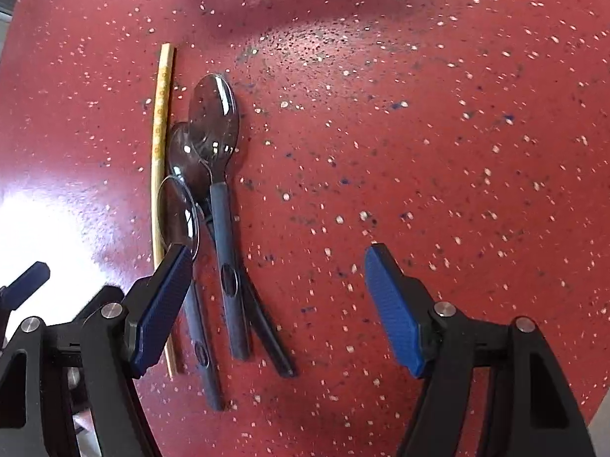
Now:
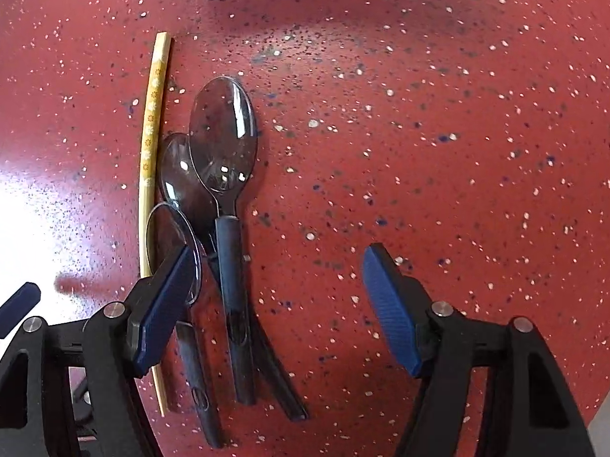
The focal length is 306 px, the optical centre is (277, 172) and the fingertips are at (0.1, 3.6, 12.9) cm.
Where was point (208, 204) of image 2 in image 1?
[205, 177]
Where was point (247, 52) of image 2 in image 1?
[232, 53]
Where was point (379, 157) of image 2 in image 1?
[339, 127]
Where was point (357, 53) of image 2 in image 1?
[318, 44]
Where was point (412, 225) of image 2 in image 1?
[372, 183]
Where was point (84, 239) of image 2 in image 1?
[109, 218]
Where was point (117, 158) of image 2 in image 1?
[135, 147]
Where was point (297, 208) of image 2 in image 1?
[274, 173]
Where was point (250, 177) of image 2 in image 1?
[235, 150]
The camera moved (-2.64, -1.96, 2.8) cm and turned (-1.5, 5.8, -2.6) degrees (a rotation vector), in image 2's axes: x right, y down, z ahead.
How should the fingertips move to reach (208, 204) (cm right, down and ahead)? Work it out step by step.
Match in image 1: (205, 177)
Lens distortion: small
Without the rotation = (205, 177) rotated by (1.5, -5.8, 2.6) degrees = (171, 165)
Parallax in y = 165 - 204 = -39 px
Pixels from centre = 165 - 172 = -7 px
Depth = (focal length · move down - pixels from centre · move ahead) / parallax = (306 · (-1.96) - (-7) · 2.8) / (-39) = (-599.76 - (-19.6)) / (-39) = -580.16 / (-39) = 14.9 cm
Right of the camera = (x - centre x) · depth / focal length = (208 - 277) · 14.9 / 306 = -3.4 cm
Down from the camera = (y - centre y) · depth / focal length = (204 - 172) · 14.9 / 306 = 1.6 cm
Offset = (right, down, depth) - fingertips = (-3.4, 1.6, 14.9) - (0.1, 3.6, 12.9) = (-3.5, -2.0, 2.0) cm
Between the fingers? no
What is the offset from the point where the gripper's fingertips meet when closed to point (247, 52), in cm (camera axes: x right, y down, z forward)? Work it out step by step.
Match in image 1: (232, 53)
Lens distortion: small
Without the rotation = (232, 53) rotated by (1.5, -5.8, 2.6) degrees = (205, 39)
Parallax in x = 205 - 247 = -42 px
Pixels from centre = 205 - 277 = -72 px
Depth = (focal length · move right - pixels from centre · move ahead) / parallax = (306 · (-2.64) - (-72) · 2.8) / (-42) = (-807.84 - (-201.6)) / (-42) = -606.24 / (-42) = 14.4 cm
Right of the camera ≈ -1.5 cm
Down from the camera ≈ -6.0 cm
Offset = (right, down, depth) - fingertips = (-1.5, -6.0, 14.4) - (0.1, 3.6, 12.9) = (-1.6, -9.6, 1.5) cm
Between the fingers? no
